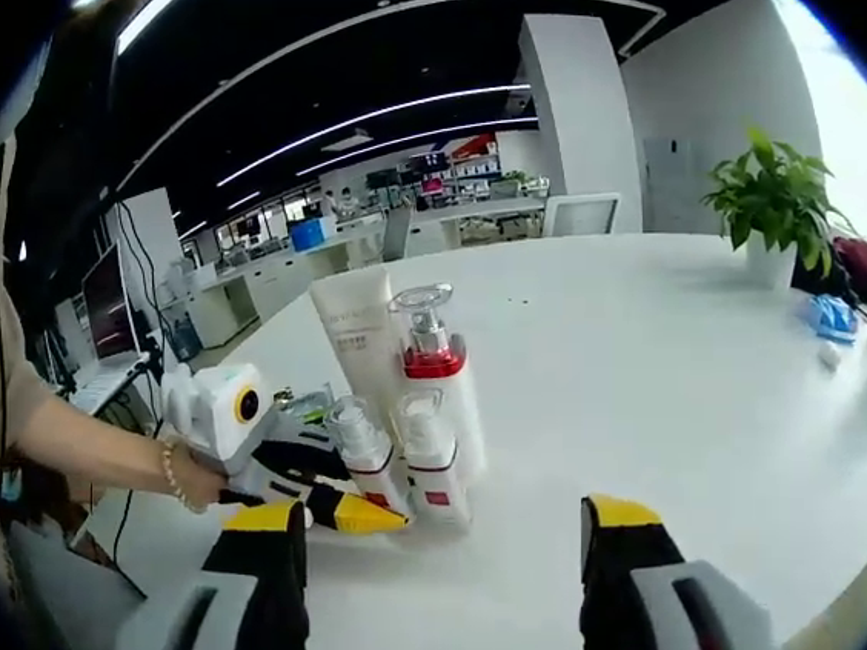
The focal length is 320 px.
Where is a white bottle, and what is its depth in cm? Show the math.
Location: (440, 500)
Opposite edges: (408, 464), (457, 454)
Apparent span = √((457 − 408)² + (464 − 454)²) = 50 px
Real span ≈ 3.0 cm
Depth = focal length × real span / apparent span = 320 × 3.0 / 50 = 19.2 cm
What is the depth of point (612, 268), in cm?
65.5
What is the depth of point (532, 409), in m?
0.33
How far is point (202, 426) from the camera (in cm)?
17.5
